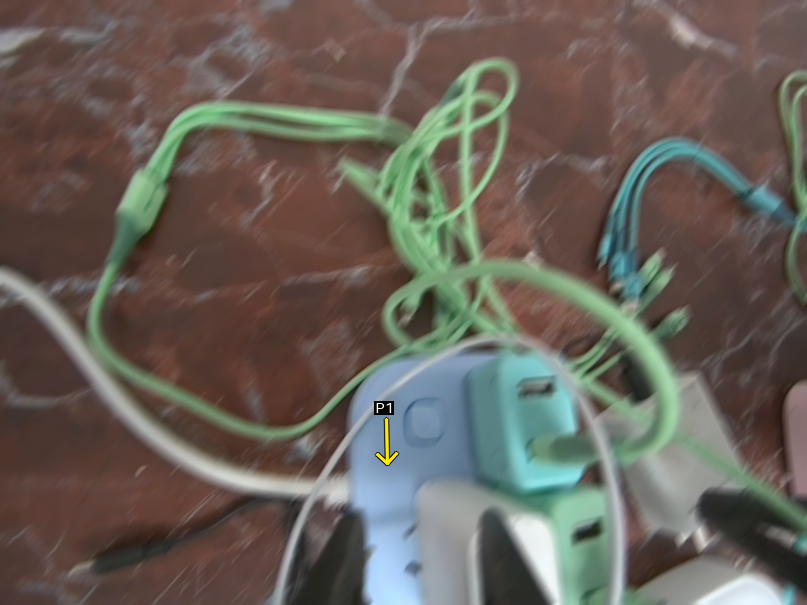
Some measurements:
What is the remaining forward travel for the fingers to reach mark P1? 58 mm.
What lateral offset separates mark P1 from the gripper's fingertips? Something like 13 mm to the left.
